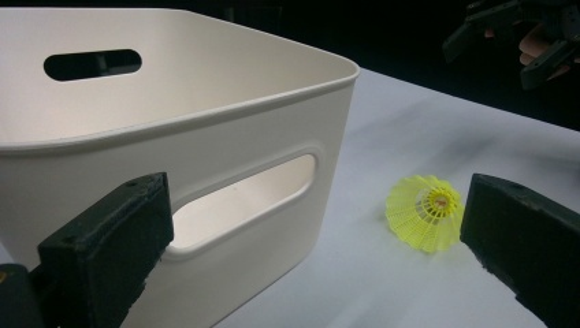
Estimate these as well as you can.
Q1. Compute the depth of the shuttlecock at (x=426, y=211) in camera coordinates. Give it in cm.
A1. 25.4 cm.

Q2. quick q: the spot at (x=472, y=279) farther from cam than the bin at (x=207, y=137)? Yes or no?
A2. Yes.

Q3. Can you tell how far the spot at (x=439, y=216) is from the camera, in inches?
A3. 9.8 in.

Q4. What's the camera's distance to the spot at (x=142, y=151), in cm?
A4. 9.7 cm.

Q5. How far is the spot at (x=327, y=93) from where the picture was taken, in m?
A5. 0.147 m.

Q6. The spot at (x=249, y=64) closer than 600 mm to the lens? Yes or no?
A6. Yes.

